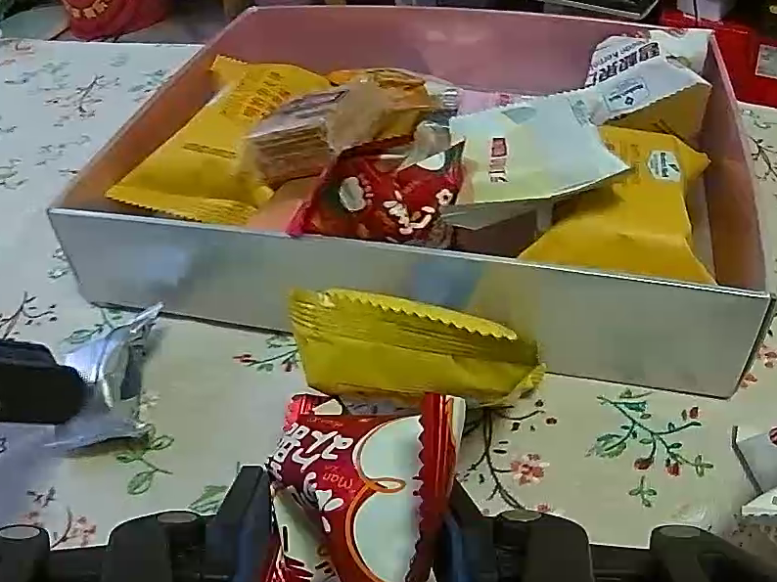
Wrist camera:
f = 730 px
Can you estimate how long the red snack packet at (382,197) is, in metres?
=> 0.044 metres
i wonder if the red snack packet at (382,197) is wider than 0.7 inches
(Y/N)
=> Y
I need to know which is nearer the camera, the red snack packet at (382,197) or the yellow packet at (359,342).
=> the yellow packet
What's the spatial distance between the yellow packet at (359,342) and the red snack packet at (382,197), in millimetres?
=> 69 millimetres
